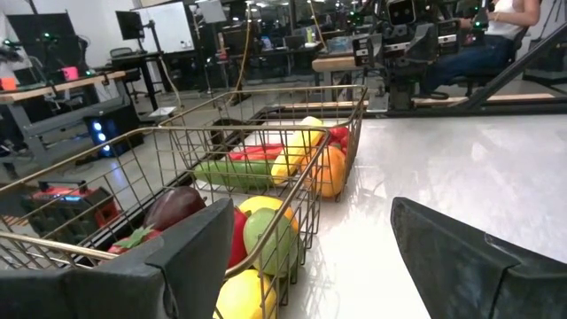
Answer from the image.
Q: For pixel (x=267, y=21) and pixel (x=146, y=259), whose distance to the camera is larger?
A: Pixel (x=267, y=21).
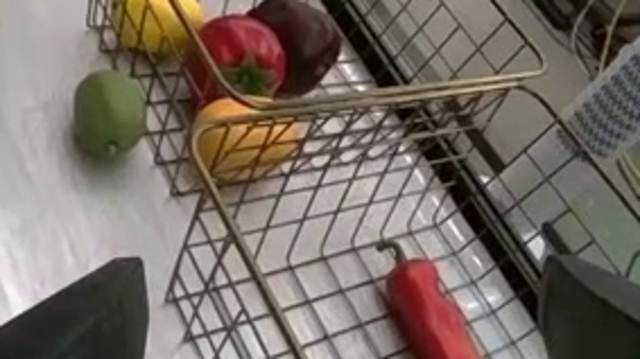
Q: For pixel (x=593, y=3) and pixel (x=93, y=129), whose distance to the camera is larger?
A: Pixel (x=593, y=3).
